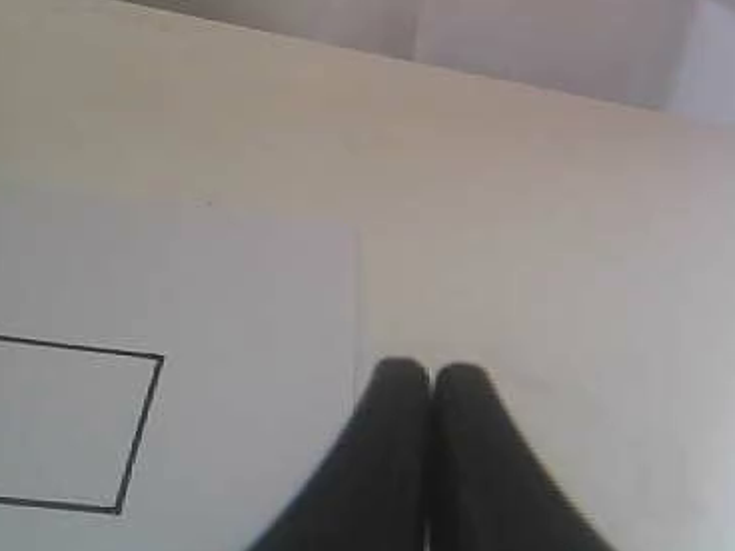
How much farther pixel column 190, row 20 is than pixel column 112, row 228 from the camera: 0.240 m.
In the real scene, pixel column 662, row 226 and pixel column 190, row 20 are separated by 0.383 m, point to point.
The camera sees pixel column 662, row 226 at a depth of 0.573 m.
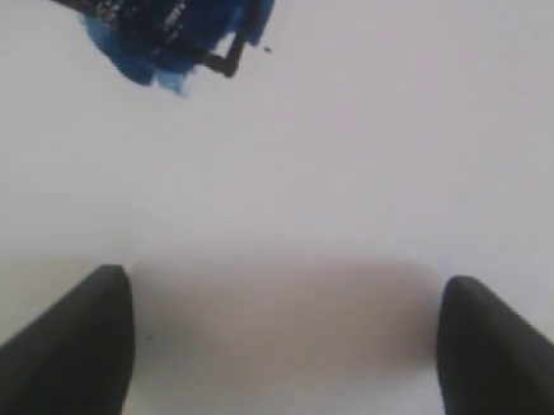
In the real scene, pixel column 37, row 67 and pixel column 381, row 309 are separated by 0.085 m, point to point.
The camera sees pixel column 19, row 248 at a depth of 0.128 m.
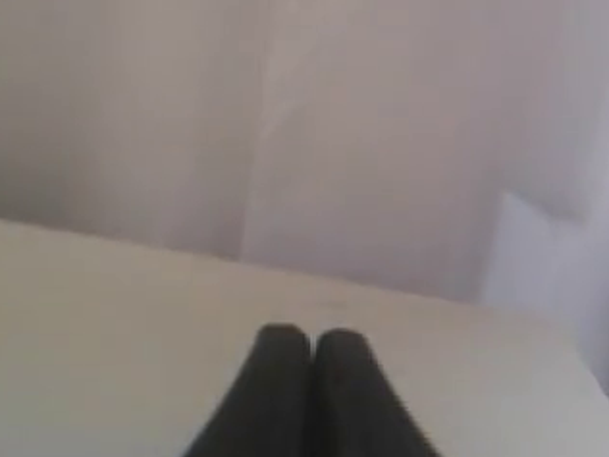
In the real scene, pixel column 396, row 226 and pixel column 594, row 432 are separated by 0.236 m, point to point.
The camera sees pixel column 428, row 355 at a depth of 0.684 m.
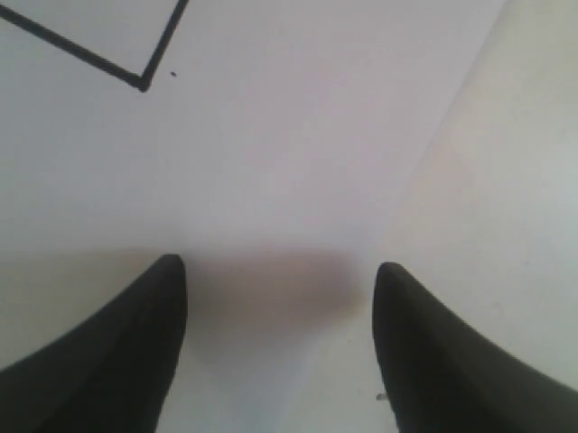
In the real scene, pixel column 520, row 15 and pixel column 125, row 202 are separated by 0.133 m, point to point.
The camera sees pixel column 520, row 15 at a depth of 0.140 m.
